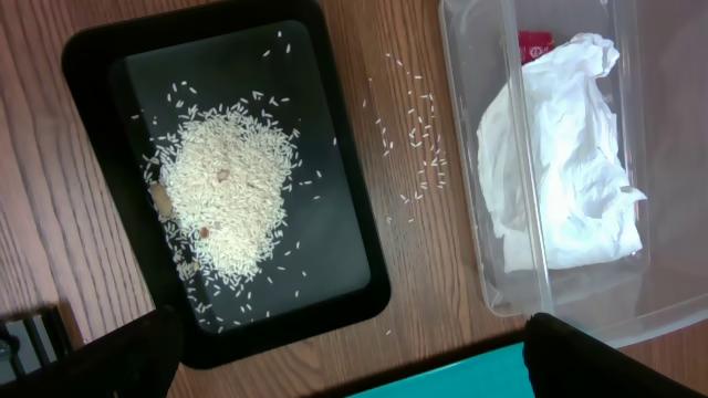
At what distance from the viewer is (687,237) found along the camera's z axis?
400mm

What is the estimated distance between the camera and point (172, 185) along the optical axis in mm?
303

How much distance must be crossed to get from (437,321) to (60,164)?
366 mm

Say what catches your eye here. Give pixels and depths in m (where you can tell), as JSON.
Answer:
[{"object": "black tray", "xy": [360, 199], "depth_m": 0.333}, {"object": "white napkin", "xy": [564, 166], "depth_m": 0.315}, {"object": "red wrapper", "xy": [535, 44], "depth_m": 0.291}, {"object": "clear tub", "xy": [520, 275]}]

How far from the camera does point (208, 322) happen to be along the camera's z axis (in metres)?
0.327

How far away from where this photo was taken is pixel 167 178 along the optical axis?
302 mm

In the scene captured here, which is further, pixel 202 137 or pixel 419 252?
pixel 419 252

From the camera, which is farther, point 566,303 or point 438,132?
point 566,303

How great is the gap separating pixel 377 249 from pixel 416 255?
0.130 feet

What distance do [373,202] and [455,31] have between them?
0.562 feet

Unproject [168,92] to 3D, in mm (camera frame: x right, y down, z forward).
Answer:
(-153, -89, 292)

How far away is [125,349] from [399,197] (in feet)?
0.928

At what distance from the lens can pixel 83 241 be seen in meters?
0.301

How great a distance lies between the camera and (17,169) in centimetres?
28.5

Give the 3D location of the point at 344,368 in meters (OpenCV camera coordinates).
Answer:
(-0.011, 0.168, 0.357)

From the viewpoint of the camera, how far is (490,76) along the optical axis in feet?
1.083

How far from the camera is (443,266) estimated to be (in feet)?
1.172

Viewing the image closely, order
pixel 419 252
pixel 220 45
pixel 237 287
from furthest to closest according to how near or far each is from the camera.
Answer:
pixel 419 252 → pixel 237 287 → pixel 220 45
